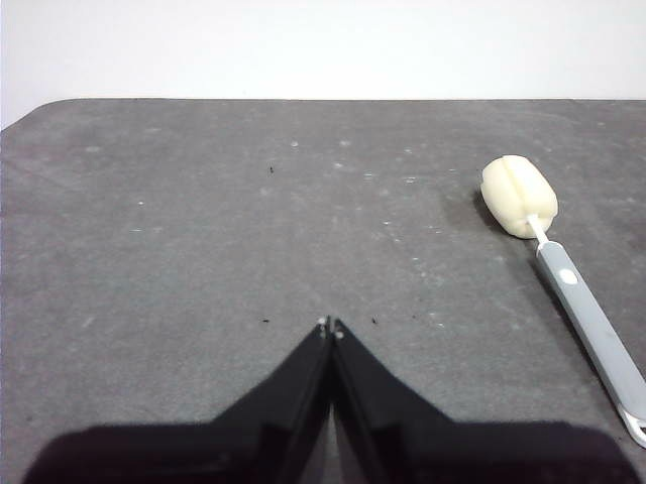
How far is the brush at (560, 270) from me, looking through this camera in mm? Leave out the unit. 330
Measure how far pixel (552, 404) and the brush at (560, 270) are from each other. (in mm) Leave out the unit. 111
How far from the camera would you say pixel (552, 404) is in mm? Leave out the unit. 255
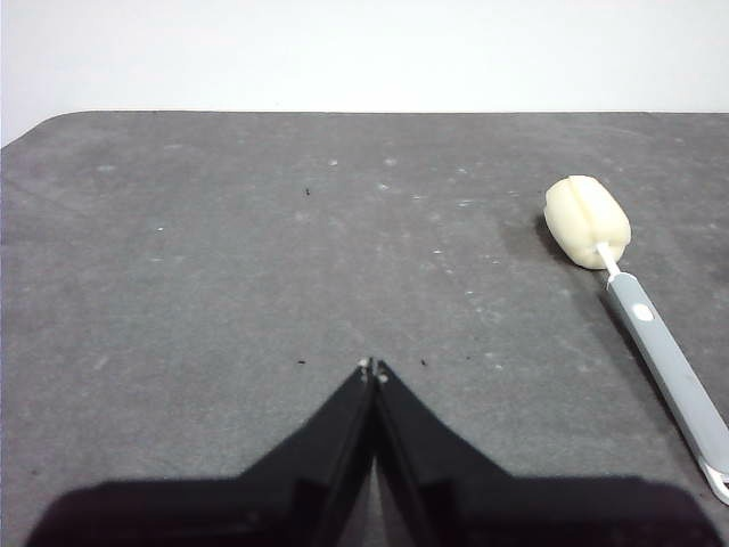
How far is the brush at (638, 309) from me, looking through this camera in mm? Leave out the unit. 326
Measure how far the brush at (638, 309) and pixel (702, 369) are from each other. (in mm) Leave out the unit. 49
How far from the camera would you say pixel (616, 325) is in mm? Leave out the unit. 343
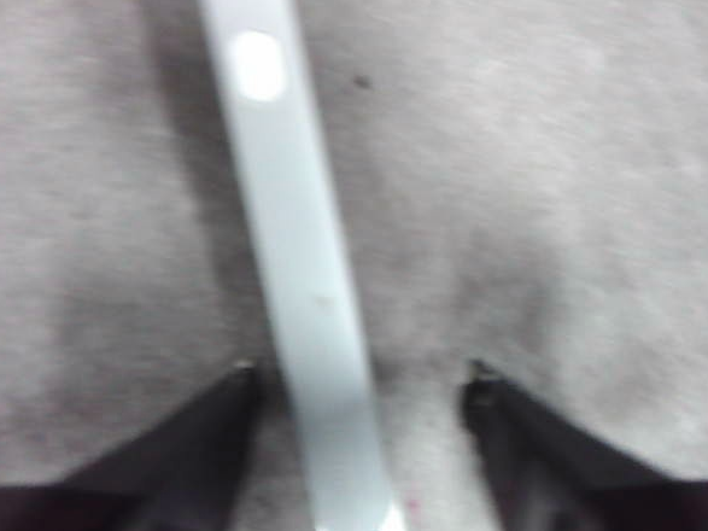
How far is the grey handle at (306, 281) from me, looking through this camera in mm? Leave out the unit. 111
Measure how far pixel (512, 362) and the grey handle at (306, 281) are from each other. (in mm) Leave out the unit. 63
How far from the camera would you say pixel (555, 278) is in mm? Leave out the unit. 145
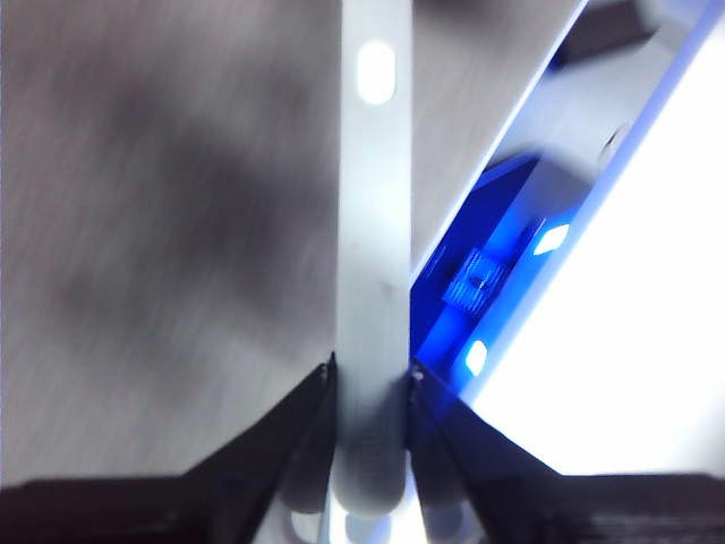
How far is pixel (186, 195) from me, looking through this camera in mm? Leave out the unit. 212
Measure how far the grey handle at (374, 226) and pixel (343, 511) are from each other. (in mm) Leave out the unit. 65
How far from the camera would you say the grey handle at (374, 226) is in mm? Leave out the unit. 118
